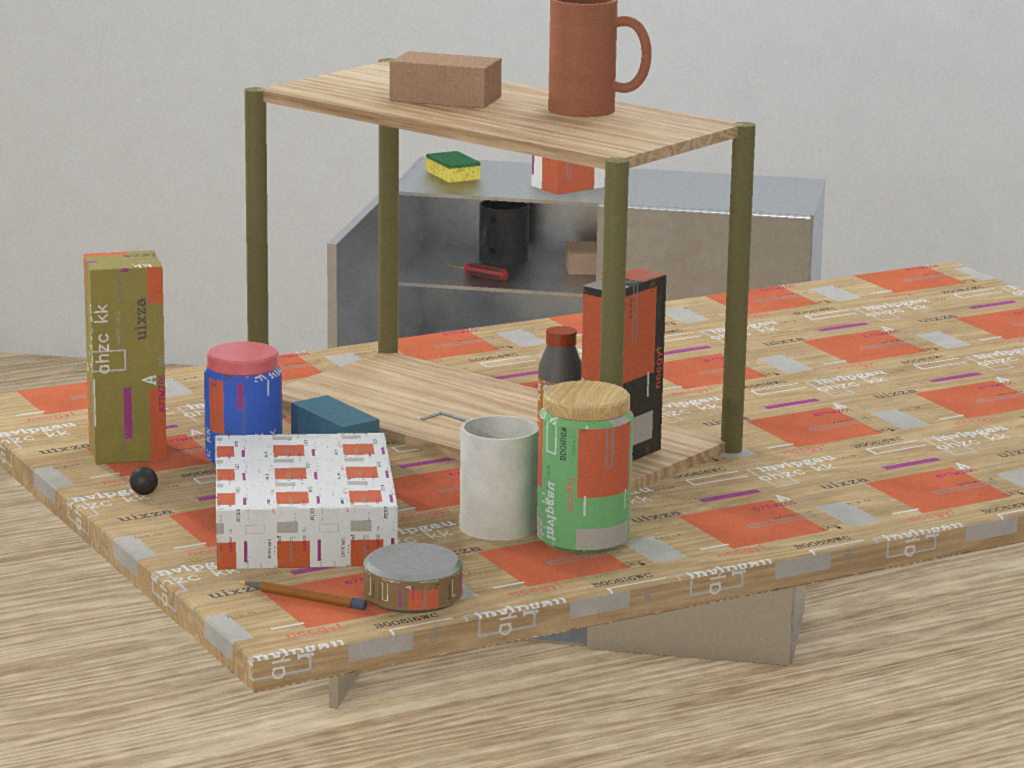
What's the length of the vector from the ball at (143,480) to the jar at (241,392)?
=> 0.4 ft
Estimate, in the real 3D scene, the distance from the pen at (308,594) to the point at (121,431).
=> 1.3 ft
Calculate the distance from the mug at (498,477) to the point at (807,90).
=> 10.3 ft
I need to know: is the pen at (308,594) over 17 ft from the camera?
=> nope
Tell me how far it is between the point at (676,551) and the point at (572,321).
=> 2.4 ft
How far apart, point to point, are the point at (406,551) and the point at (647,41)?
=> 2.0 ft
